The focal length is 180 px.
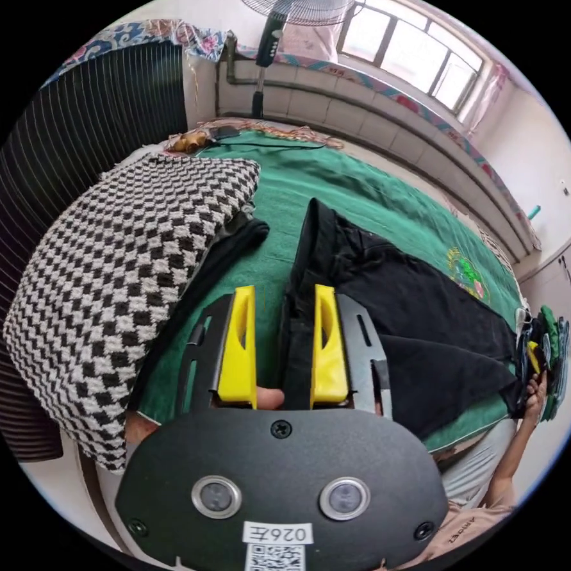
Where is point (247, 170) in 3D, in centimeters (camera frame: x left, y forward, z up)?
(9.5, 39.6, 29.0)

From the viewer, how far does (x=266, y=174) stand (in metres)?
0.540

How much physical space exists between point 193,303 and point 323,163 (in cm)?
65.5

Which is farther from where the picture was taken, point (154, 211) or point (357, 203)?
point (357, 203)

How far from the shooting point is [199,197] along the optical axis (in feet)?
0.969

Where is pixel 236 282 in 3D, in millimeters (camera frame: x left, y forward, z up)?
(105, 379, 7)

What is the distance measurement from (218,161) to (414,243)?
634mm

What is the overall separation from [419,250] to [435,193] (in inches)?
29.58

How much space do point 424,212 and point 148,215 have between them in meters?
0.908

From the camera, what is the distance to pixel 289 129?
0.788 metres

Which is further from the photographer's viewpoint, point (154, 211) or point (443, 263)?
point (443, 263)

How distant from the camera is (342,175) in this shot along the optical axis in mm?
579

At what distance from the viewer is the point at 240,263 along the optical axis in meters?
0.399

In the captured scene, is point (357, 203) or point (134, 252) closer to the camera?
point (134, 252)

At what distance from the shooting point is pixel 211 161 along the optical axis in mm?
409

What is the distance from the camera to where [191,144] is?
54.6cm

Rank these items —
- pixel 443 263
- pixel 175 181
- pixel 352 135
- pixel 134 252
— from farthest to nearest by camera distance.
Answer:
pixel 352 135, pixel 443 263, pixel 175 181, pixel 134 252

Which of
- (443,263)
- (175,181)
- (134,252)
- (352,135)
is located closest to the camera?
(134,252)

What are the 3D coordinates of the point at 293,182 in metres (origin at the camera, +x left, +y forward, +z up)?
(-0.026, 0.535, 0.334)

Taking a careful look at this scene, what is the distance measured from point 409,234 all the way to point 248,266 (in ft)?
1.704

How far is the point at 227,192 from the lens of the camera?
0.323m

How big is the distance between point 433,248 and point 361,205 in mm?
304

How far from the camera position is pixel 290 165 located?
1.899 feet
